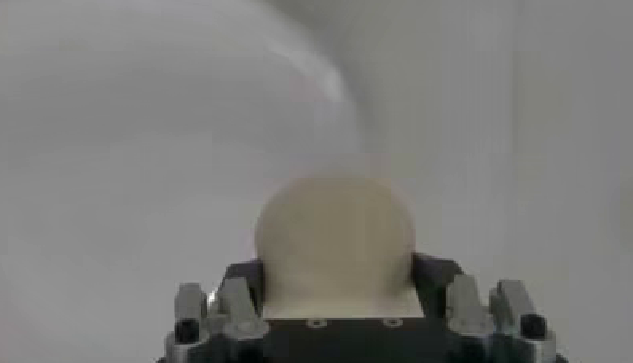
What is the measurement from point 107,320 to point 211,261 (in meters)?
0.08

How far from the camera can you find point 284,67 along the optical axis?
37.1 centimetres

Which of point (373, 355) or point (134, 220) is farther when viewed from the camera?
point (134, 220)

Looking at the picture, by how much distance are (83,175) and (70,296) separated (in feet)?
0.26

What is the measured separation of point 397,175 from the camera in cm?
43.8

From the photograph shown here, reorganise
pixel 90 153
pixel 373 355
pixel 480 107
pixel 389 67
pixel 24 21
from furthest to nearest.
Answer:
pixel 480 107 > pixel 389 67 > pixel 90 153 > pixel 24 21 > pixel 373 355

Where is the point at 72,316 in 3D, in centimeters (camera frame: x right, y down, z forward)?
(-16.0, 8.8, 34.9)

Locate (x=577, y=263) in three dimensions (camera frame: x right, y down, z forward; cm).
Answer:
(26.2, 8.2, 52.8)

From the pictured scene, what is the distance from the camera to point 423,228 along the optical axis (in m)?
0.45

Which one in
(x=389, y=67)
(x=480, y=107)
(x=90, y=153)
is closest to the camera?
(x=90, y=153)

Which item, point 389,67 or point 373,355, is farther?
point 389,67

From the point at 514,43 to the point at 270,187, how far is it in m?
0.26

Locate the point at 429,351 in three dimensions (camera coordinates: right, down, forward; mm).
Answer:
(33, 49, 155)

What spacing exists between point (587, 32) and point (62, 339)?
52.2 cm

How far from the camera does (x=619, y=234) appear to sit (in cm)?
54.7

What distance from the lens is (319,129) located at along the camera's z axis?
390mm

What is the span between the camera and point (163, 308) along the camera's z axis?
0.37 m

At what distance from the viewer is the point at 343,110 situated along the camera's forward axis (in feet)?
1.27

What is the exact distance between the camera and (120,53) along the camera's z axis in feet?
1.11

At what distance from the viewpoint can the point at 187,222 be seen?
1.224ft

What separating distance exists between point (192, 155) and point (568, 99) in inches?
14.29

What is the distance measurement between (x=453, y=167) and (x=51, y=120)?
0.32 m
